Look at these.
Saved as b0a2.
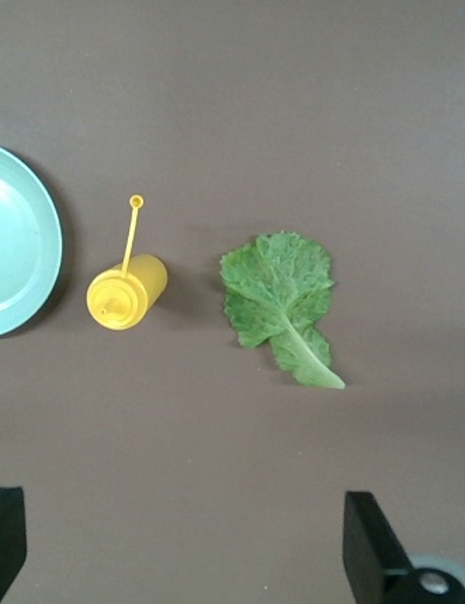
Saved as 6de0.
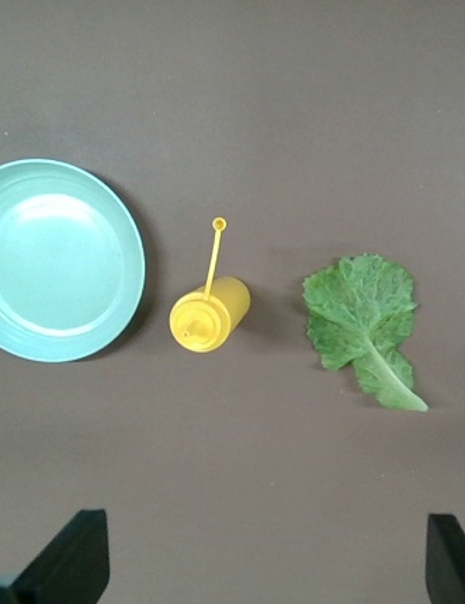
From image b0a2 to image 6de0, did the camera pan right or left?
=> Left
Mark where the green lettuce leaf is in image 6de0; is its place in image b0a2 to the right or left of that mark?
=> Left
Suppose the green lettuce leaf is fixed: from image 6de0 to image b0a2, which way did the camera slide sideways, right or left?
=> Right
